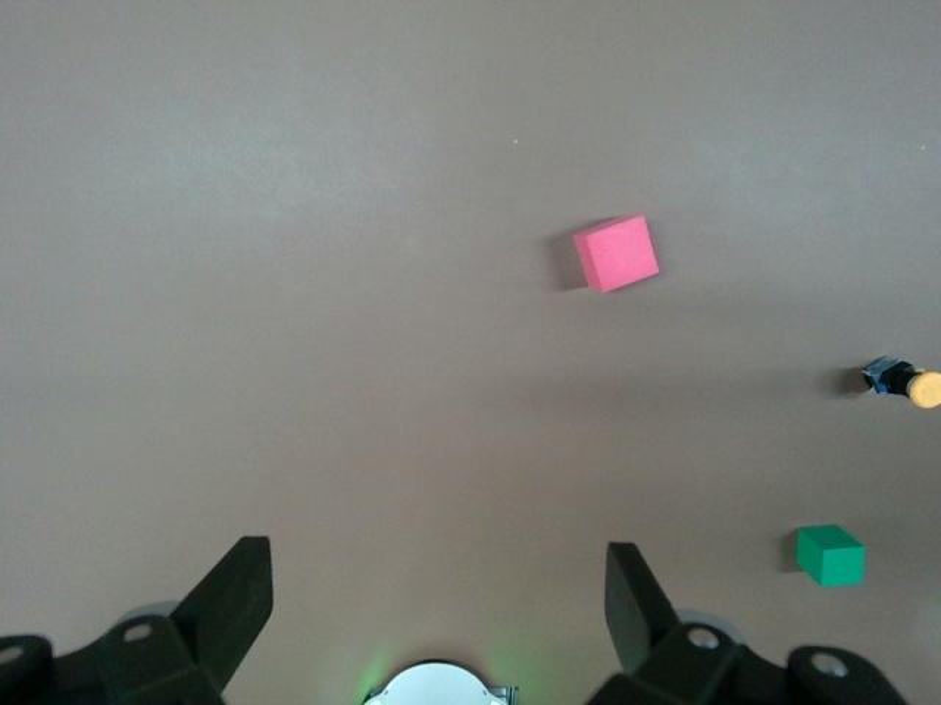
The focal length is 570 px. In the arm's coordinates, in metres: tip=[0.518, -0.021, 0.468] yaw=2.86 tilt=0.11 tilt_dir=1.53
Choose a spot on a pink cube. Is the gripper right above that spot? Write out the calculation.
Pink cube: at (615, 250)
Where the gripper would land: (454, 334)
Offset right in the image ≈ 0.159 m
Offset up in the image ≈ 0.089 m
Image right, in the arm's axes = (cos(yaw), sin(yaw)) = (cos(2.86), sin(2.86)) = (-0.961, 0.278)
Image up, in the arm's axes = (-sin(yaw), cos(yaw)) = (-0.278, -0.961)
Move = offset right × image right + offset up × image up = 0.159 × (-0.961, 0.278) + 0.089 × (-0.278, -0.961) = (-0.178, -0.041) m
New position = tip + move = (0.518, -0.021) + (-0.178, -0.041) = (0.340, -0.062) m
Length of the move = √((-0.178)² + (-0.041)²) = 0.183 m
Lined up (within 0.02 m)? 0.183 ≥ 0.02, so no
